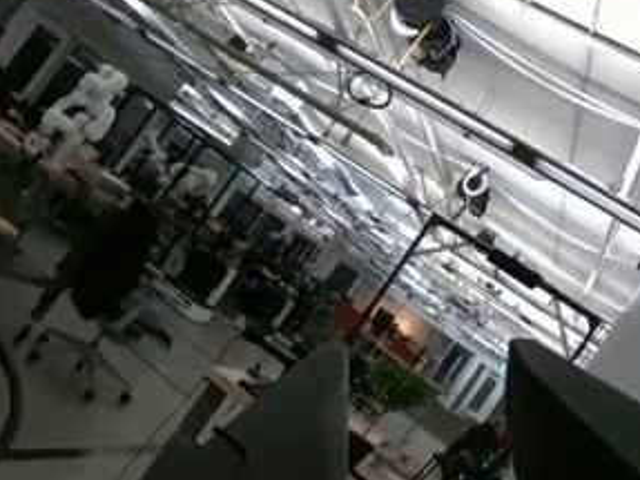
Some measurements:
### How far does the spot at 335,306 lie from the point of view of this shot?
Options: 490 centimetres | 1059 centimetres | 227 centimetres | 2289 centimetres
490 centimetres

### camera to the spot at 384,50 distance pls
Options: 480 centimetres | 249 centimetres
480 centimetres

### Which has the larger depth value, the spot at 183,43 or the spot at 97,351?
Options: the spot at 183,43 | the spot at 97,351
the spot at 183,43

